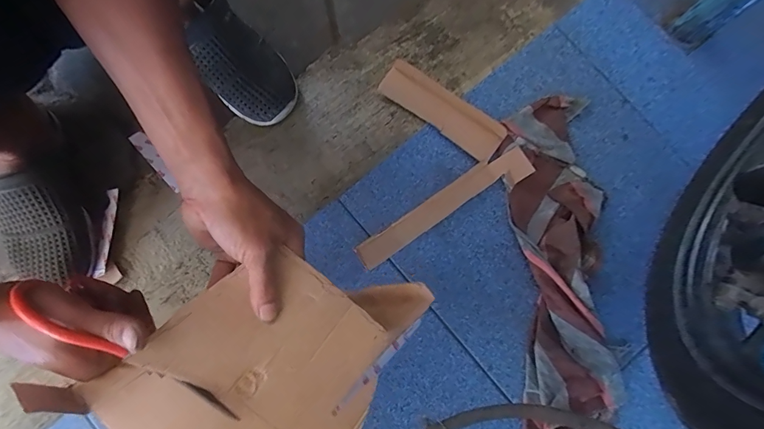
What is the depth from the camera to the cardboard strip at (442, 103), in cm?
52.2
